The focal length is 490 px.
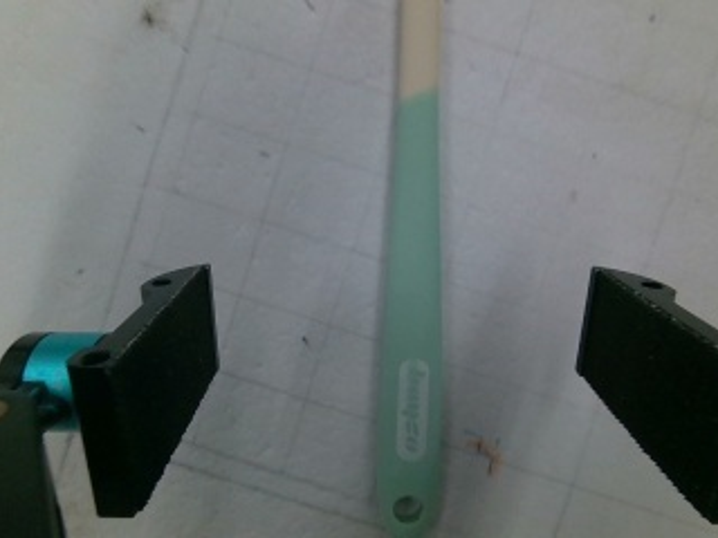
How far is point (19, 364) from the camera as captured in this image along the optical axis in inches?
2.62

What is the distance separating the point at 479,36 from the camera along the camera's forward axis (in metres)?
0.12

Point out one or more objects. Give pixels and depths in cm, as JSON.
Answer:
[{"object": "spatula", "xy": [413, 312], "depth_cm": 12.0}]

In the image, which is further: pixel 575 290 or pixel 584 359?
pixel 575 290

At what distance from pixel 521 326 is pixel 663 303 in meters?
0.05

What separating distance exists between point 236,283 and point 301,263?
17 millimetres

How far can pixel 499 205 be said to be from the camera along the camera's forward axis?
0.12m

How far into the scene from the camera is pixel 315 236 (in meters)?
0.12

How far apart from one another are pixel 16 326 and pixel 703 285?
0.17 meters

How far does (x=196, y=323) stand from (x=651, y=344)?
0.250 ft

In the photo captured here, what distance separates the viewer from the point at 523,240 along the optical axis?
0.400 feet

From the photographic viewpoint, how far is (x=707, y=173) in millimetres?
122

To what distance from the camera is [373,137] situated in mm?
121

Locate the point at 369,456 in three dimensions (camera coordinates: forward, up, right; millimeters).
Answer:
(123, -47, 2)

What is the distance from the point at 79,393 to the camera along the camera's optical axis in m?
0.06

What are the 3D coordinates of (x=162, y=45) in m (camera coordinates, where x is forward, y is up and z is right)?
(0.119, 0.055, -0.049)

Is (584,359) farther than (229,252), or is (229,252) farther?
(229,252)

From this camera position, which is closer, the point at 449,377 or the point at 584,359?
the point at 584,359
